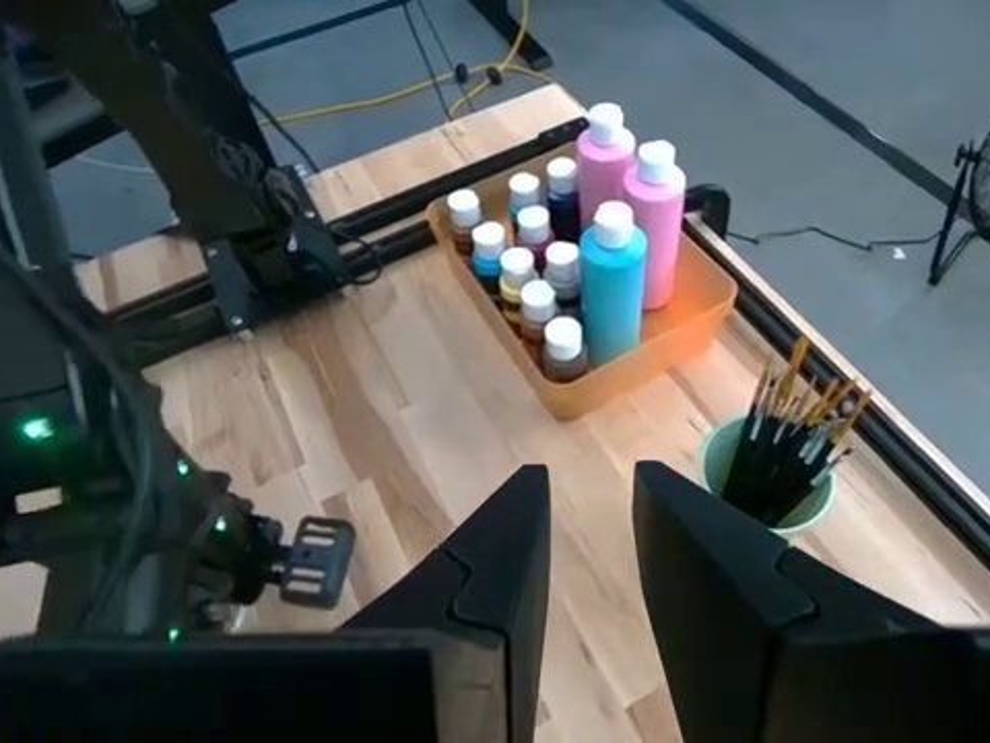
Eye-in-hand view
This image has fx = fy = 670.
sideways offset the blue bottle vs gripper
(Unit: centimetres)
It comes to 4.7 cm right.

